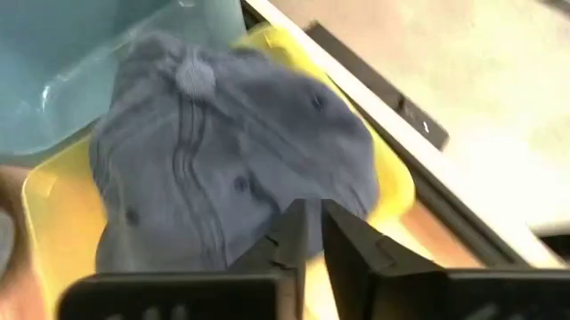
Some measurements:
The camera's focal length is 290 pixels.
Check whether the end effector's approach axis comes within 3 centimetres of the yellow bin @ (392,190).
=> nope
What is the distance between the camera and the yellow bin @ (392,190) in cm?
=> roughly 19.2 centimetres
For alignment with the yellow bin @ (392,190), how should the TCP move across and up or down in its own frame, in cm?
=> 5.8 centimetres to the right and 3.0 centimetres down
